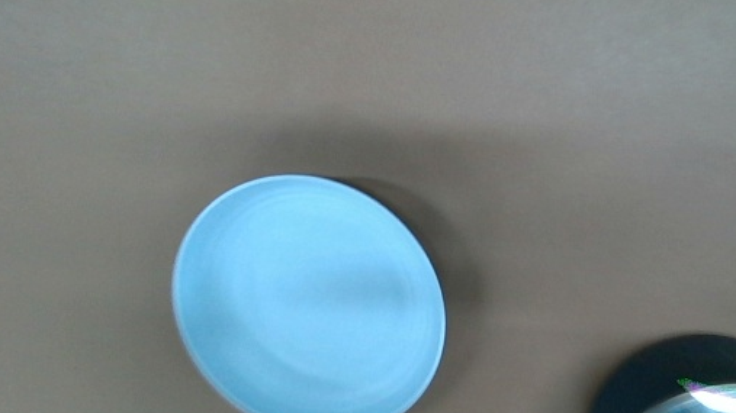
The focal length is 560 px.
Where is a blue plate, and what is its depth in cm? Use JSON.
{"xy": [309, 300], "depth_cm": 42.3}
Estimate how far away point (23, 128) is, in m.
0.415
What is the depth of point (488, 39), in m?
0.357
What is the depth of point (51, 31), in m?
0.393
